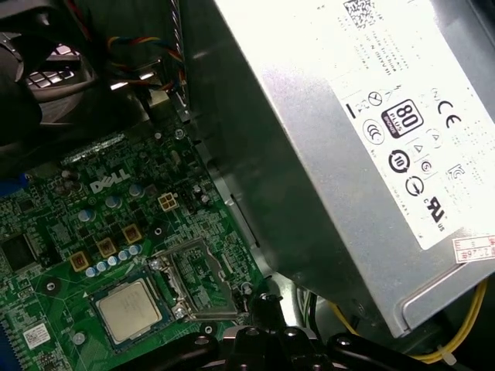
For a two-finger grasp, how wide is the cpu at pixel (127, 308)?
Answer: 3.2 centimetres
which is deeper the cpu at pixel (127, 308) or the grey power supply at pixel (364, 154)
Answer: the cpu
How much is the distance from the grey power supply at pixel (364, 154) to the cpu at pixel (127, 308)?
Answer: 17.9 centimetres
